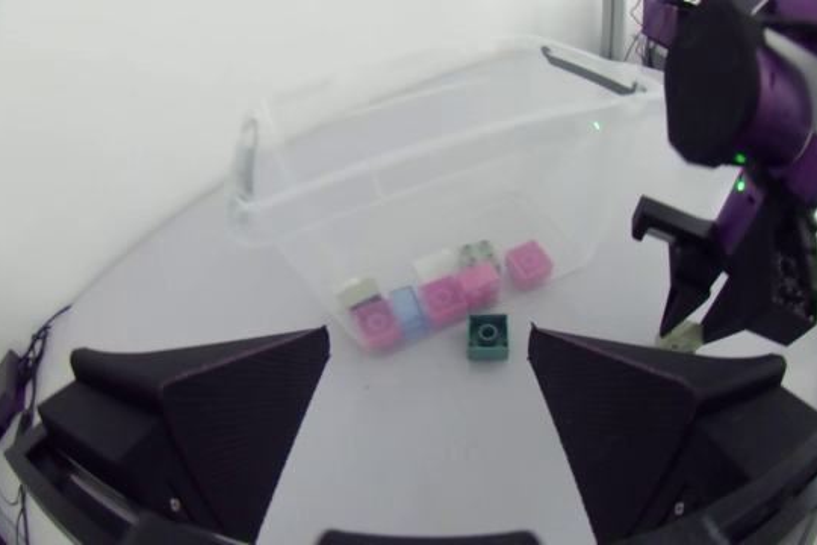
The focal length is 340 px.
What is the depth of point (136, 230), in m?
0.443
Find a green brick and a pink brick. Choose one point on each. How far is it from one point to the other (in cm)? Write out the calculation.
Green brick: at (487, 347), depth ~ 24.8 cm
Pink brick: at (527, 259), depth ~ 26.6 cm
Offset in the image plane ~ 7.4 cm
Depth offset = 26.6 - 24.8 = 1.8 cm
Total distance = sqrt(offset in the image plane**2 + depth offset**2) = sqrt(7.4**2 + 1.8**2) = 7.6 cm
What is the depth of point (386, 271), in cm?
22.3
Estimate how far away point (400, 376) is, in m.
0.256
